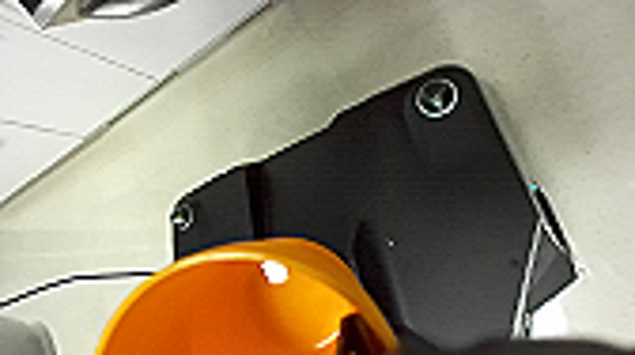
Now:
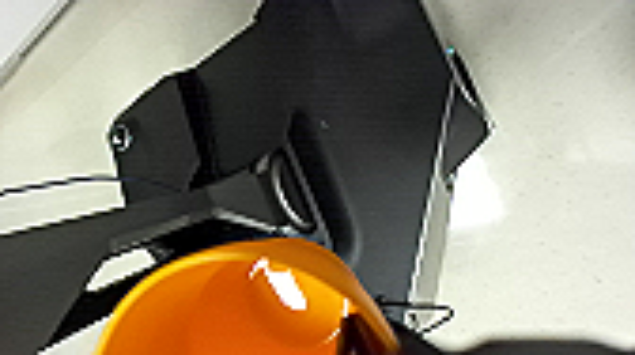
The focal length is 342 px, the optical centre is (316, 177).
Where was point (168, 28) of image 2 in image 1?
[242, 116]
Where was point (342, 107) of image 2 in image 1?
[412, 230]
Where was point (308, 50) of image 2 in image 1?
[380, 167]
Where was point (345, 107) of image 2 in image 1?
[416, 231]
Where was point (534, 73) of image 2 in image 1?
[621, 208]
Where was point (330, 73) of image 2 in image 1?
[402, 193]
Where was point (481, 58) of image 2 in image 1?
[559, 184]
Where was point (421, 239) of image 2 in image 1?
out of view
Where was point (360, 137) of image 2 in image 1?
[430, 267]
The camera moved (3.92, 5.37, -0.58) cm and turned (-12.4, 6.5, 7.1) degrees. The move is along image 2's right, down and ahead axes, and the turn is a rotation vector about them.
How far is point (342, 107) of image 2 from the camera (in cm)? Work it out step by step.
In image 1: (412, 230)
Lens distortion: small
With the camera's turn undone = (412, 230) rotated by (12.4, -6.5, -7.1) degrees = (372, 146)
Disparity in y = 146 - 107 = 39 px
Pixels from centre = 146 - 177 = -31 px
Depth = (focal length · move down - pixels from centre · move ahead) / disparity = (342 · 5.37 - (-31) · (-0.58)) / 39 = (1836.54 - 17.98) / 39 = 1818.56 / 39 = 46.6 cm
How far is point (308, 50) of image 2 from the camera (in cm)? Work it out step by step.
In image 1: (380, 167)
Lens distortion: small
With the camera's turn undone = (380, 167) rotated by (12.4, -6.5, -7.1) degrees = (335, 86)
Disparity in y = 86 - 50 = 36 px
Pixels from centre = 86 - 177 = -91 px
Depth = (focal length · move down - pixels from centre · move ahead) / disparity = (342 · 5.37 - (-91) · (-0.58)) / 36 = (1836.54 - 52.78) / 36 = 1783.76 / 36 = 49.5 cm
